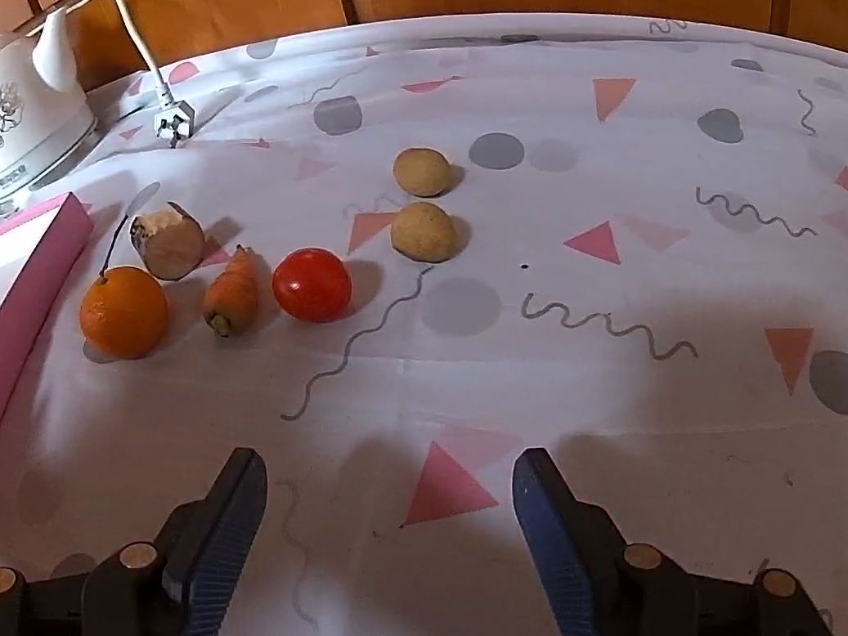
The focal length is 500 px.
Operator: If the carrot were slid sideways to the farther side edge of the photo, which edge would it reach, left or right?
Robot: right
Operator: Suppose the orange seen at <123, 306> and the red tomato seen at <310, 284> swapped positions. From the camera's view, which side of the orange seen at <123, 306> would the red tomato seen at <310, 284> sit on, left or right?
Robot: left
